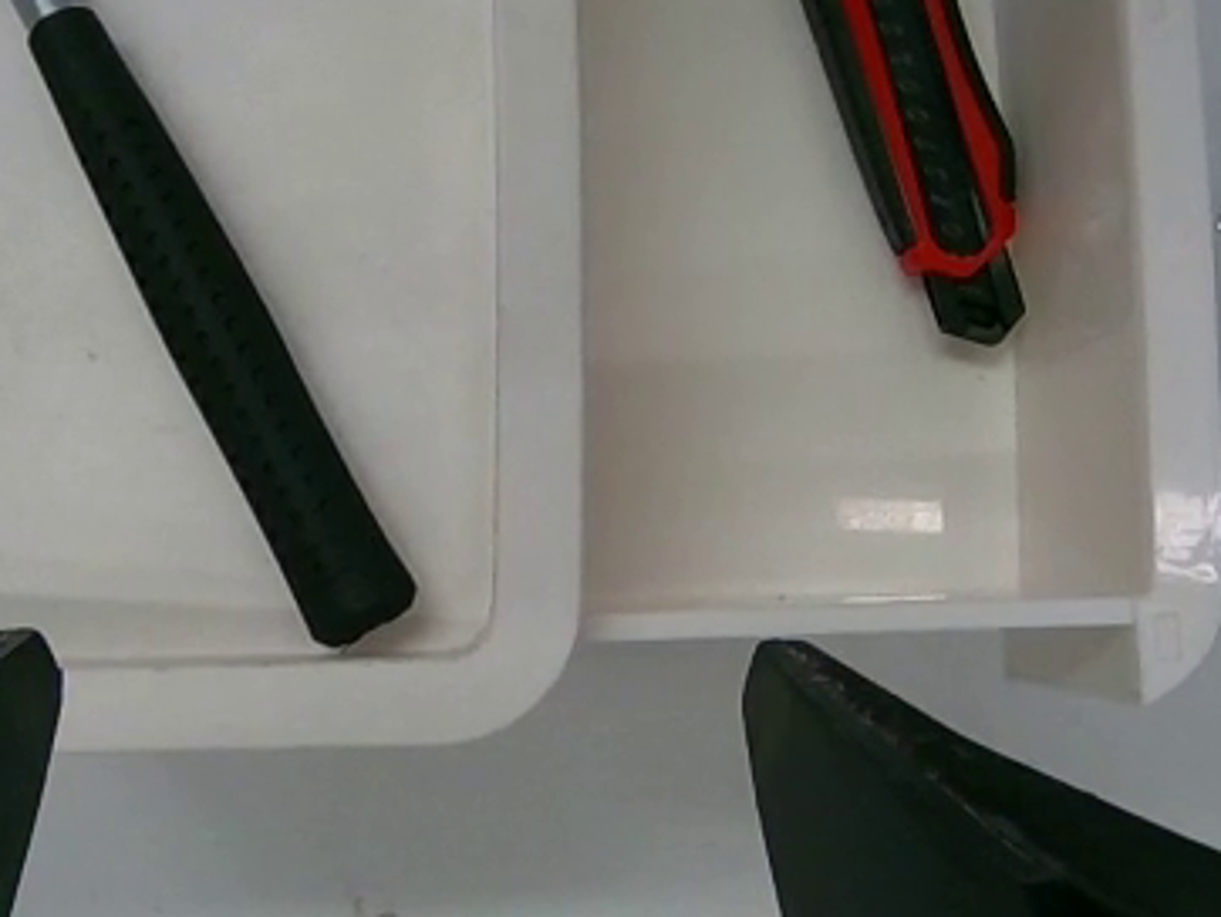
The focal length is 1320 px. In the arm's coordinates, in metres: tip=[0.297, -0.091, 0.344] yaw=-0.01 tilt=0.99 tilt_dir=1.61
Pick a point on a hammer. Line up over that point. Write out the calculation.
Hammer: at (342, 568)
Spot straight below the gripper: (451, 661)
Error right in the picture ~ -0.019 m
Error up in the picture ~ 0.016 m
Picture right, in the arm's axes = (cos(yaw), sin(yaw)) = (cos(-0.01), sin(-0.01)) = (1.000, -0.010)
Picture up, in the arm's axes = (-sin(yaw), cos(yaw)) = (0.010, 1.000)
Move = error right * picture right + error up * picture up = -0.019 * (1.000, -0.010) + 0.016 * (0.010, 1.000) = (-0.019, 0.016) m
New position = tip + move = (0.297, -0.091) + (-0.019, 0.016) = (0.278, -0.075) m
Distance to move = sqrt((-0.019)**2 + 0.016**2) = 0.025 m
Lined up before moving (within 0.02 m)? 0.025 >= 0.02, so no
